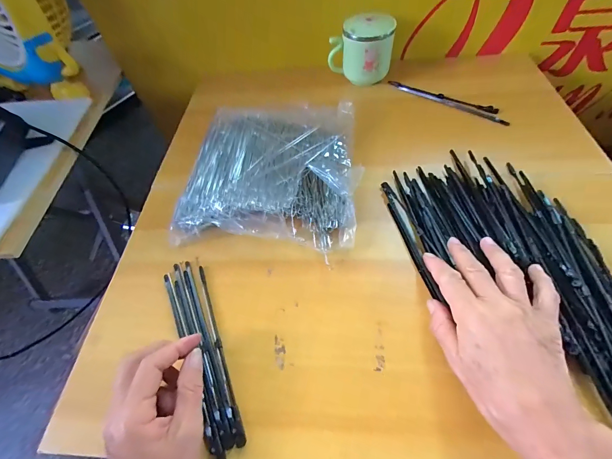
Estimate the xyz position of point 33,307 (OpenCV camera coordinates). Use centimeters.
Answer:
(-75.0, 21.3, 82.7)

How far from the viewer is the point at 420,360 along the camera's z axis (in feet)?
0.861

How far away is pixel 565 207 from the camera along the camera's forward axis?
0.333 metres

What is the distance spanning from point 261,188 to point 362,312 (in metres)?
0.181

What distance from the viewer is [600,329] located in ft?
0.831

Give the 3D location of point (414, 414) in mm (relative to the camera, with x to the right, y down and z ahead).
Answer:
(86, 147, 239)

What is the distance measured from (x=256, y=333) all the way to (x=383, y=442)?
5.45 inches

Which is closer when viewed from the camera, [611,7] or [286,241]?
[286,241]

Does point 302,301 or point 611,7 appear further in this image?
point 611,7

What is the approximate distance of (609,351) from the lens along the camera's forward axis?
0.804 feet

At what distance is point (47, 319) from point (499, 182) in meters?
1.136

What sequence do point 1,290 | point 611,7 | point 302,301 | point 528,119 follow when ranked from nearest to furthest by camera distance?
point 302,301, point 528,119, point 611,7, point 1,290

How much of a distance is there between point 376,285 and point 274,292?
0.107 m

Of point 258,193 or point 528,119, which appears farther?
point 528,119

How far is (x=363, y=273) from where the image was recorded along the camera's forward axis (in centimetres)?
32.0

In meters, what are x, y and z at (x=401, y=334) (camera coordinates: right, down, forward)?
(0.089, 0.098, 0.280)

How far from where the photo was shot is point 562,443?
0.175 m

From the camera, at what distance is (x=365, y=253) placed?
13.05 inches

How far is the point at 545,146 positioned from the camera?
1.251 feet

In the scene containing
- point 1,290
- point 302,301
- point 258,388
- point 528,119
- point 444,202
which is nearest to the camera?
point 258,388

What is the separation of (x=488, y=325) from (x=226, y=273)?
0.250 m

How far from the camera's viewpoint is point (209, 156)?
400 mm

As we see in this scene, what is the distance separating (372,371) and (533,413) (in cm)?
11.4
